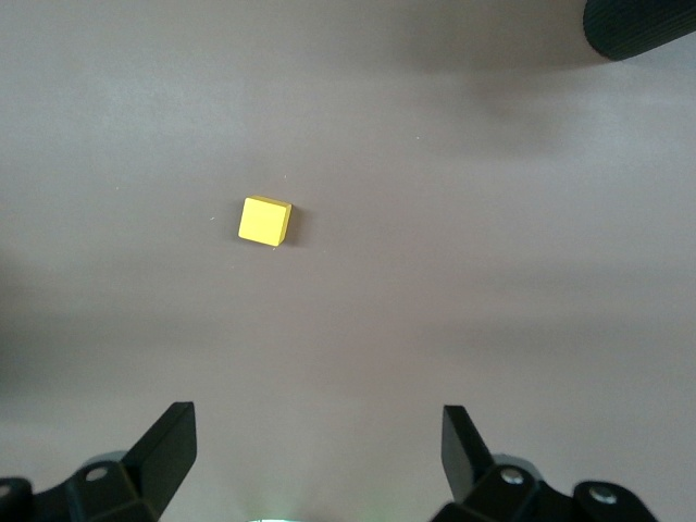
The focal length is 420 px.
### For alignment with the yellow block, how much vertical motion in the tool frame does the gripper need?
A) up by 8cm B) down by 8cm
A

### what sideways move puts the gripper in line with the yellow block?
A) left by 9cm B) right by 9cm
A

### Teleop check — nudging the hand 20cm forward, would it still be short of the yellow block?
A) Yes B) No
A

